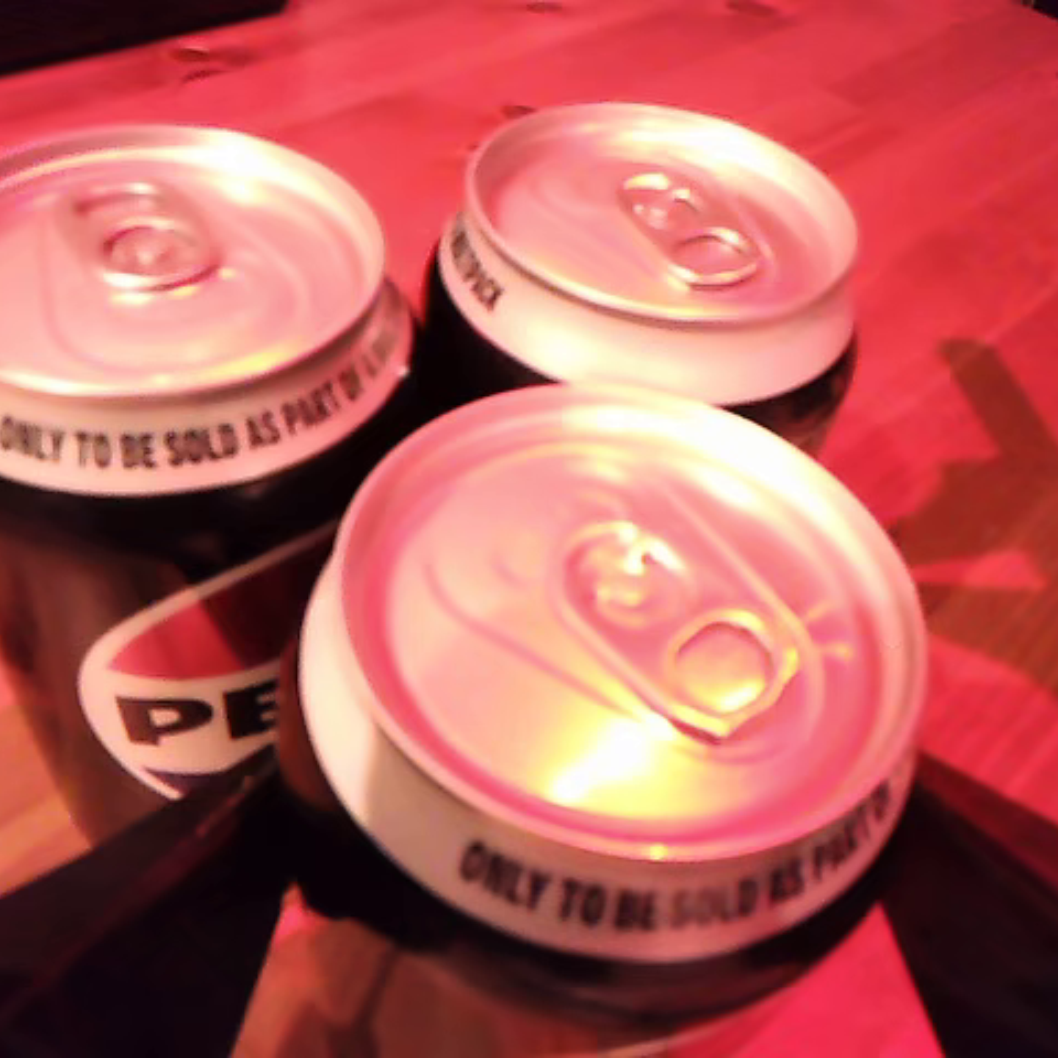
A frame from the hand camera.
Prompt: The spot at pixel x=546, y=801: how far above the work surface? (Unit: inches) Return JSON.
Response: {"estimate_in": 4}

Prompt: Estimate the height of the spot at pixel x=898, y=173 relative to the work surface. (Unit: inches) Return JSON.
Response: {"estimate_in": 0}

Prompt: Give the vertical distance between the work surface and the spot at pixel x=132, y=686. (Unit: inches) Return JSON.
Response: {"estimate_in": 3}

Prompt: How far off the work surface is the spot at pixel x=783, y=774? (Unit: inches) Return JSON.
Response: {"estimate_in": 4}

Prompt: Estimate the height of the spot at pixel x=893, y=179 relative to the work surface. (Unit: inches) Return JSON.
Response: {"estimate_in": 0}

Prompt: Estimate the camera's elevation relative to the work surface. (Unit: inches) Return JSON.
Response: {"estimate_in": 7}

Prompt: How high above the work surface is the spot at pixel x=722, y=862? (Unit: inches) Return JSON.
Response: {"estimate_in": 4}

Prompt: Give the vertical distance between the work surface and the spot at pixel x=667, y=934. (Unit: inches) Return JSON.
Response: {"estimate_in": 4}

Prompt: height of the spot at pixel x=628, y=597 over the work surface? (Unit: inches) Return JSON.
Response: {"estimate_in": 5}

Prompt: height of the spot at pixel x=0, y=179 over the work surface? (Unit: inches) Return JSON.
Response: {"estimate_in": 5}

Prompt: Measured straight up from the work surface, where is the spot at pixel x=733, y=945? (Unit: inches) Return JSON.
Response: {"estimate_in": 4}

